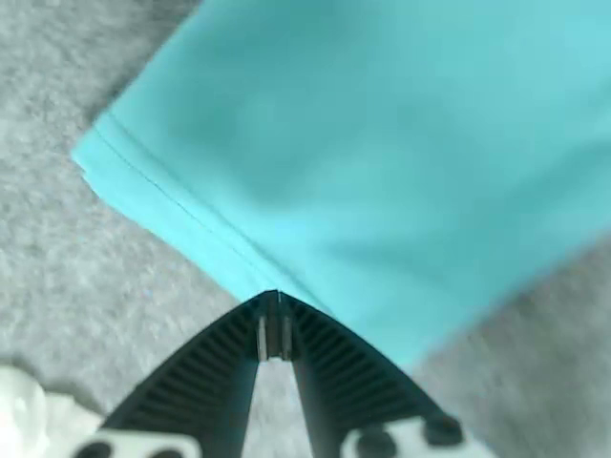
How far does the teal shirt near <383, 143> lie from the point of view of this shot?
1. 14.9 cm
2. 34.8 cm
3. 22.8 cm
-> 1
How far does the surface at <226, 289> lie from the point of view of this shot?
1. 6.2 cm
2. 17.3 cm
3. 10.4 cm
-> 2
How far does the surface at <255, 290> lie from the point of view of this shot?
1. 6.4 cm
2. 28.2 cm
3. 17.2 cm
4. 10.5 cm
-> 3
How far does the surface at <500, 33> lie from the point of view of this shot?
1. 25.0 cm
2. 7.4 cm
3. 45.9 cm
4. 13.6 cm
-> 4
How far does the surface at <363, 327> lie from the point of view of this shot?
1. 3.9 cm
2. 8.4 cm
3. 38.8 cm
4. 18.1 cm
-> 4
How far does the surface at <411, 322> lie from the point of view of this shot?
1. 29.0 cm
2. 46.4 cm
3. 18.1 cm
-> 3
